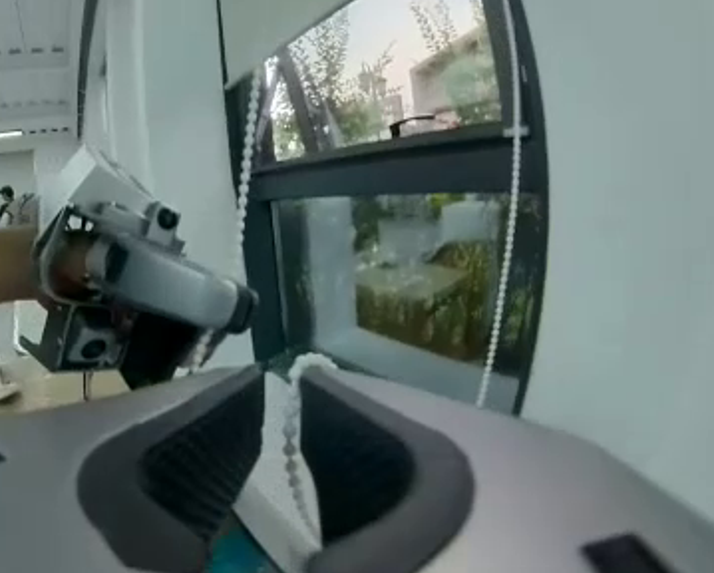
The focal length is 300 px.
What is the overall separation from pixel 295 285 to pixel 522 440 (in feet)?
3.195

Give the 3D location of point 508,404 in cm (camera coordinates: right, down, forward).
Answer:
(36.4, 28.7, 71.7)

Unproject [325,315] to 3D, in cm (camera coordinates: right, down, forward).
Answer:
(-11.0, 10.4, 108.0)

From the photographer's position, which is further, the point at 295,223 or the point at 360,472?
the point at 295,223

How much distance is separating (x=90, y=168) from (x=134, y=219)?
0.151ft

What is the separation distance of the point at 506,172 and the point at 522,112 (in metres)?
0.085

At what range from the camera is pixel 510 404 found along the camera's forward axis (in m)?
0.712

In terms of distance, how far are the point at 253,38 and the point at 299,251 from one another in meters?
0.665

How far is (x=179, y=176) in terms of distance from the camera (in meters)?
0.639

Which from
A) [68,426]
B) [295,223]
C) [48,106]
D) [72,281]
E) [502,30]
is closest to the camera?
[68,426]

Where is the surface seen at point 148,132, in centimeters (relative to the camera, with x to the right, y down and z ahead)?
(-50.0, -36.5, 54.3)

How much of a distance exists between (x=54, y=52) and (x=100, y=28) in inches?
41.21

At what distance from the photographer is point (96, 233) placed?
133mm

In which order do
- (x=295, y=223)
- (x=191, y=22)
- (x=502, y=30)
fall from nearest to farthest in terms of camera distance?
(x=502, y=30), (x=191, y=22), (x=295, y=223)

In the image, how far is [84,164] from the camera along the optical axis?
131mm

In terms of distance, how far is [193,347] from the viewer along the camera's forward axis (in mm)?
168

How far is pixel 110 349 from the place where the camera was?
0.161m

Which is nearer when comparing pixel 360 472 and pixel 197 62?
pixel 360 472

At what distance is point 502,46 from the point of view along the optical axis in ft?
1.041

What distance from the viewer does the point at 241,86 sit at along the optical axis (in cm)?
68.2

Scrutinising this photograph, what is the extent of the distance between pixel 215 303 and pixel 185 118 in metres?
0.752

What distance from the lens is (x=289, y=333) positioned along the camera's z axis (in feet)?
3.389
